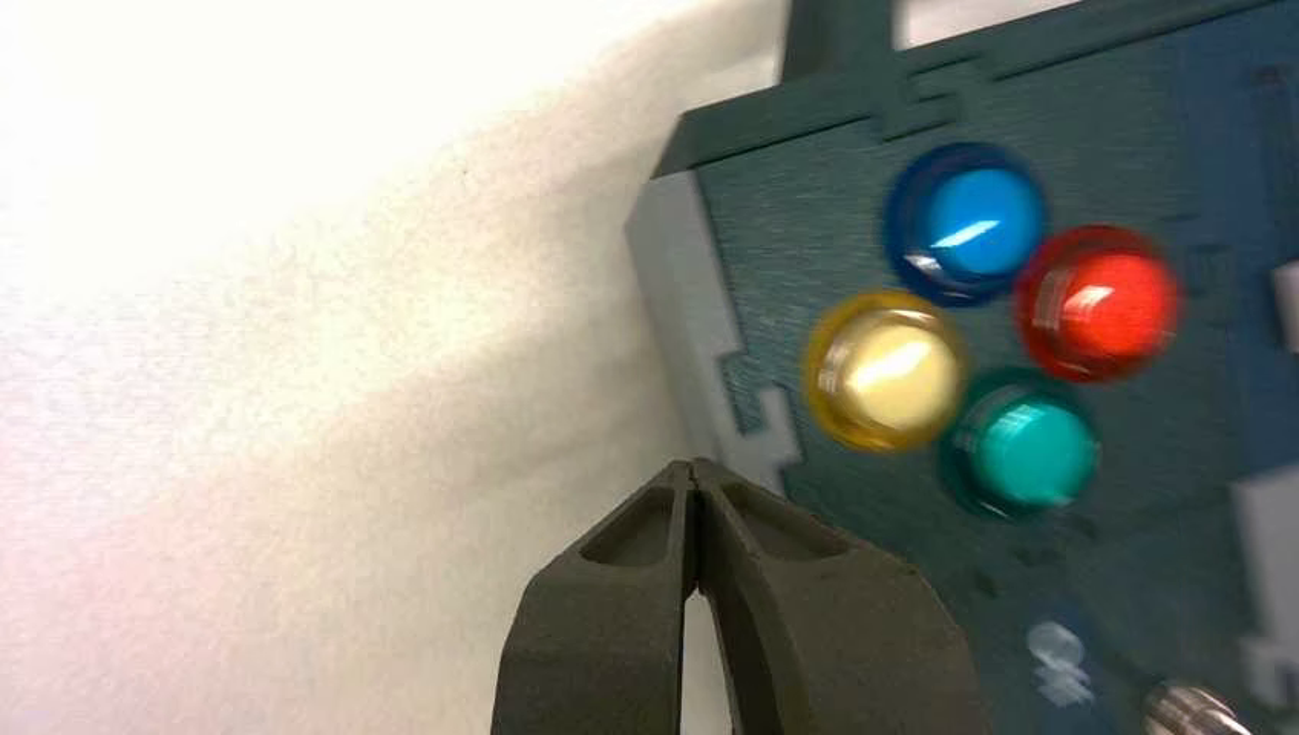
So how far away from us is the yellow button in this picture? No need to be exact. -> 14 centimeters
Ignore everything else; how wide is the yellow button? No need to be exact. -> 3 centimeters
